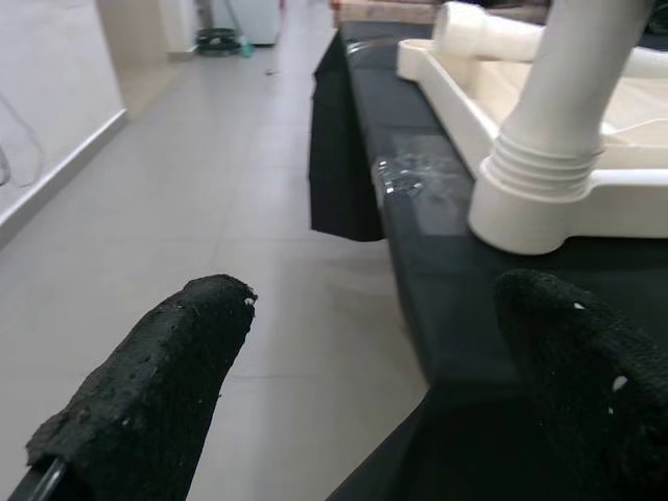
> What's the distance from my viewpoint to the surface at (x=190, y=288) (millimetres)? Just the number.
88
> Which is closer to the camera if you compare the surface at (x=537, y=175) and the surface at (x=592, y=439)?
surface at (x=592, y=439)
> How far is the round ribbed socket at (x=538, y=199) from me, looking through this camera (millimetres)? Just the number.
216
